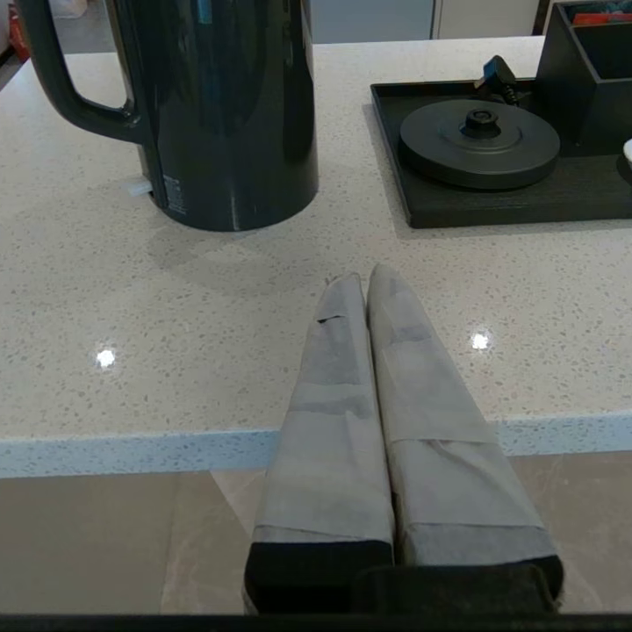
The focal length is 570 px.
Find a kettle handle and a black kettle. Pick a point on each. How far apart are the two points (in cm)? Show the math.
Kettle handle: pixel (111, 121), depth ≈ 36.3 cm
Black kettle: pixel (216, 117), depth ≈ 36.9 cm
Gap in the image plane ≈ 6.7 cm
Depth gap = 36.9 − 36.3 = 0.6 cm
Straight-line distance = √(gap in the image plane² + depth gap²) = √(6.7² + 0.6²) = 6.7 cm
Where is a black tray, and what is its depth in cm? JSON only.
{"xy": [594, 190], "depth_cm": 46.9}
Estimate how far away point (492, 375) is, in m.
0.338
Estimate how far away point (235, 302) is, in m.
0.387
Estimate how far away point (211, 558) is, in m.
1.138
